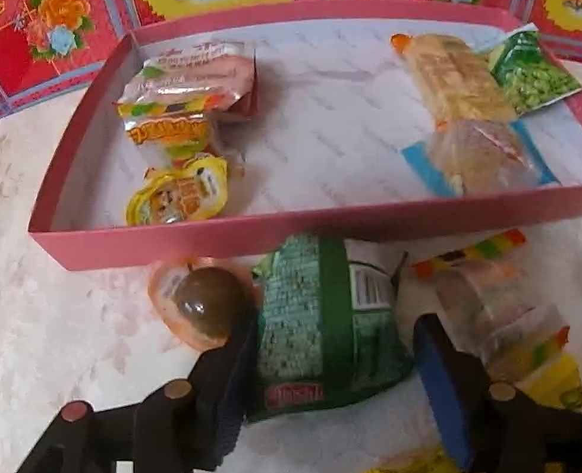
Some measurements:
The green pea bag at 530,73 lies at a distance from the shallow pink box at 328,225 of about 154 millimeters.
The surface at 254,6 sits 209 millimeters from the camera.
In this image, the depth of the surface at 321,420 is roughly 110 millimeters.
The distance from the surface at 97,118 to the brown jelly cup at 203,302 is 136 millimeters.
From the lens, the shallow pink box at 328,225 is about 124 millimeters away.
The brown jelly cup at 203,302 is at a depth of 123 millimeters.
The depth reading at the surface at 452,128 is 132 millimeters.
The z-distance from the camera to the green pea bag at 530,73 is 158 millimeters.
